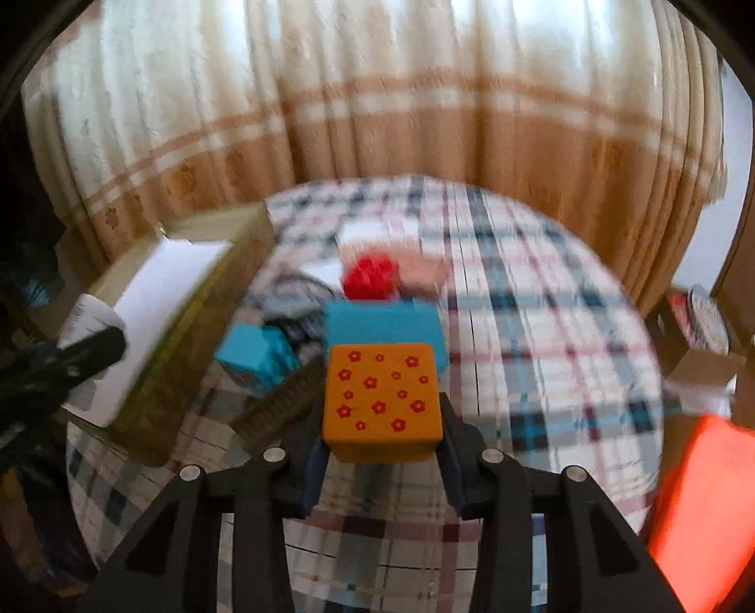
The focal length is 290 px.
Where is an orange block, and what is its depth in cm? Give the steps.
Pixel: (381, 416)
Edges: (325, 405), (439, 402)
Size in the image = sqrt((439 - 325)**2 + (405 - 402)**2) = 114 px
Actual size ~ 3.8 cm
Distance = focal length * actual size / size in the image = 290 * 3.8 / 114 = 9.7 cm
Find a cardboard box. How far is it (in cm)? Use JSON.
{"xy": [158, 401], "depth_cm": 13.8}
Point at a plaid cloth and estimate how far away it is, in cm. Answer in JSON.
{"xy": [554, 371], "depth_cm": 15.7}
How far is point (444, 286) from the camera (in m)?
0.233
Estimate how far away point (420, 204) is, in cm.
34.6
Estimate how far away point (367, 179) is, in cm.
42.4
